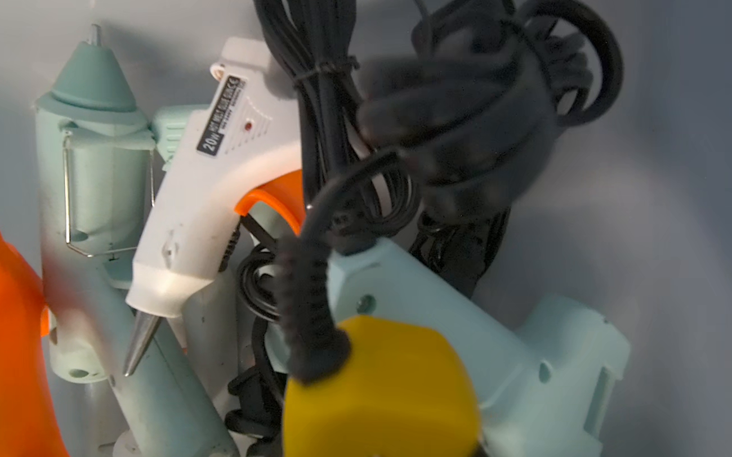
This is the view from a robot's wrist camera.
> How far away does the point at 139,179 sit from the point where this was shot (meters)? Just the number.
0.178
> How far away does the orange-triggered white glue gun located at 222,164 sit from the point where this was shot (meters)? Just the number.
0.125
> How far away does the point at 388,284 sit from the point where this was shot (meters)? Just the number.
0.090
> How far away does the yellow glue gun located at 379,420 sit from the point where this was shot (meters)? Just the number.
0.063
> How far away does the point at 40,134 sit from the point where this was shot (meters)? Just the number.
0.159
> How far away does the point at 585,353 sit from the point where this was shot (meters)? Just the number.
0.106
> How much larger is the depth of the point at 275,231 than that of the point at 399,263 (meters)? Just the number.
0.043
